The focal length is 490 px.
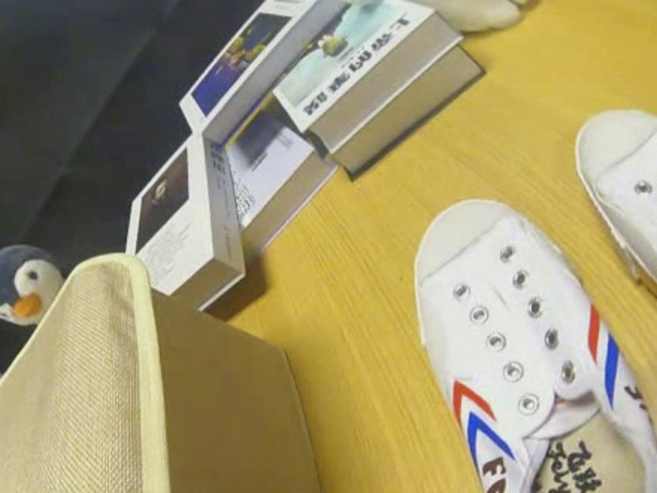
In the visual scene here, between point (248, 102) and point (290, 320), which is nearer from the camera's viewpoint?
point (290, 320)

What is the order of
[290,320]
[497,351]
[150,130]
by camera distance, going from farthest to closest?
[150,130], [290,320], [497,351]

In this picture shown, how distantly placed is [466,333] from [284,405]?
5.64 inches

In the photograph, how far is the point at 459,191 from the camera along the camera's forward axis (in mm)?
349

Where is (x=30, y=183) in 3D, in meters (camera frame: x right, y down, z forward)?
(-0.513, -0.155, 0.763)

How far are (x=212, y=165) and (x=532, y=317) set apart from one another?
426mm

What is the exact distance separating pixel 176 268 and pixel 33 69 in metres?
0.523

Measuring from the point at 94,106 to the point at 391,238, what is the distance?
1.983 ft

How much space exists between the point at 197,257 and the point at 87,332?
195mm

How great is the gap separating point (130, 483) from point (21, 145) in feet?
2.568

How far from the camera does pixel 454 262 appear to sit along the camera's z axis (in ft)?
0.862

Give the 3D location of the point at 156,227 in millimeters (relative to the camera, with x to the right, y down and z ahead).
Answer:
(-196, -27, 544)

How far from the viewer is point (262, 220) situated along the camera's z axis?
1.561ft

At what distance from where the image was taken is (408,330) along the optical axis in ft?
1.049

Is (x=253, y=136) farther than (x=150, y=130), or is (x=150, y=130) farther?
(x=150, y=130)

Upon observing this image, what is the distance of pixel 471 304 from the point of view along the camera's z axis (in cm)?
24.0

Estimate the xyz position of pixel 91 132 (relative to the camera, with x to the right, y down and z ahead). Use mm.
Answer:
(-376, -240, 753)

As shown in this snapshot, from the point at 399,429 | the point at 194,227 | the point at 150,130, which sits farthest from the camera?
the point at 150,130

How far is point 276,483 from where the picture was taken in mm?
240

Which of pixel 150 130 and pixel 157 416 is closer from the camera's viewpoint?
pixel 157 416

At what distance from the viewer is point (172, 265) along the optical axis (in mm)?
460

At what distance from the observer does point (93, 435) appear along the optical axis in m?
0.179

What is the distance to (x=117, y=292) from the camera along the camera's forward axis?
0.263 meters
